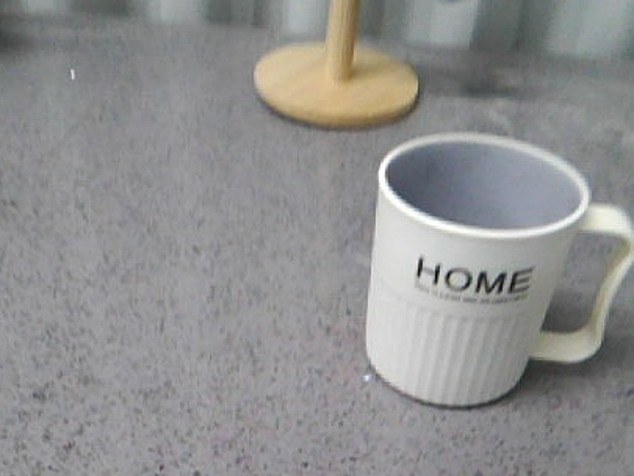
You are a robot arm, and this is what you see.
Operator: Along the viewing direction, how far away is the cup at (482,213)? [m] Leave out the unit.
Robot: 0.358
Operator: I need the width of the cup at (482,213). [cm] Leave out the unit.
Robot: 10.5
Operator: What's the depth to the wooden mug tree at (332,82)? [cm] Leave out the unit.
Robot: 57.8
